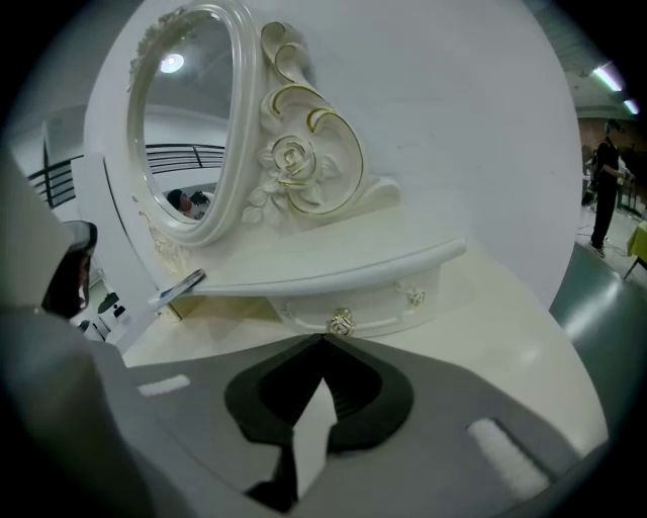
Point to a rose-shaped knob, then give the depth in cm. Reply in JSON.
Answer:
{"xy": [341, 325], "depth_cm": 13.2}

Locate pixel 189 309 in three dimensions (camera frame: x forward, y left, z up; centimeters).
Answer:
(33.0, 37.5, -14.1)

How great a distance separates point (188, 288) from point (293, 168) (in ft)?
0.795

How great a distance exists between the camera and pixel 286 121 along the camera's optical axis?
0.155 m

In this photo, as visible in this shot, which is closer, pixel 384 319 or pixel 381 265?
pixel 381 265

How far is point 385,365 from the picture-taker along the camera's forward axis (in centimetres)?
6.2

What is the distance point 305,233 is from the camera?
0.223 m

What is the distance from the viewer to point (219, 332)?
22.5cm

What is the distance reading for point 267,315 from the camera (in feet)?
0.742

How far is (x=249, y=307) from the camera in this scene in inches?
10.31

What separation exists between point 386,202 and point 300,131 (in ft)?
0.476

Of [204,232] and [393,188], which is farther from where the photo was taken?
[204,232]

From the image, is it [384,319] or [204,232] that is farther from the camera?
[204,232]

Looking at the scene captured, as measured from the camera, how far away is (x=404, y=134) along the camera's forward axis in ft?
0.470

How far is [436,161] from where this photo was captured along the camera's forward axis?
150mm

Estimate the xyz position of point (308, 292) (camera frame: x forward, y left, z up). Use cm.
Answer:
(10.2, 1.1, -2.4)

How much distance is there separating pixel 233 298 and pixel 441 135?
0.468 metres

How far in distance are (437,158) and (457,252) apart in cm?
15.5
